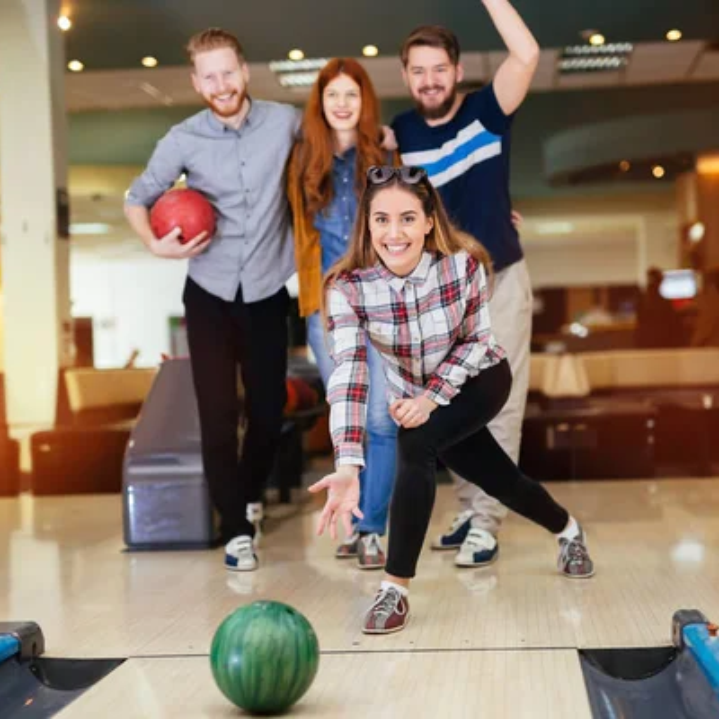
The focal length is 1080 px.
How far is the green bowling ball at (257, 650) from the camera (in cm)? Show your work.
Endpoints: (264, 600), (264, 714)
True span: about 19.2 cm
Apparent span = 714 - 600 = 114 px
Depth = focal length * true span / apparent span = 1080 * 19.2 / 114 = 181.9 cm
